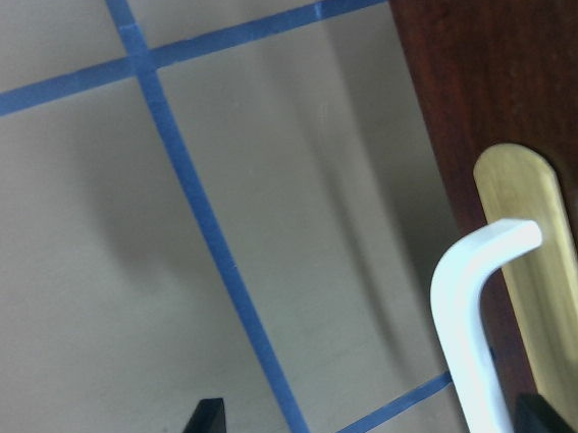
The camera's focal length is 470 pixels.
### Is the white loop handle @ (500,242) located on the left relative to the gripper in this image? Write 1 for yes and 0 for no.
0

